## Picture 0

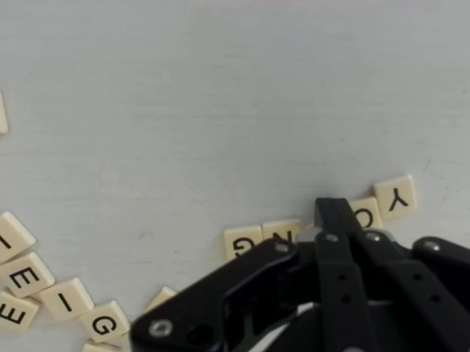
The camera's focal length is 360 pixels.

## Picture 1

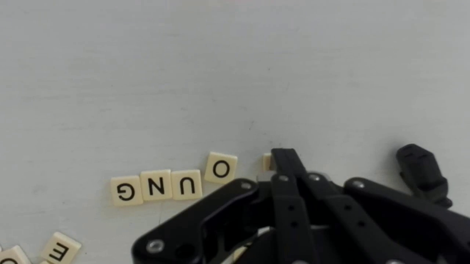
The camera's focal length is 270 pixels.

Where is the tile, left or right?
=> left
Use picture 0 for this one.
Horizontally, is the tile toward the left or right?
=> left
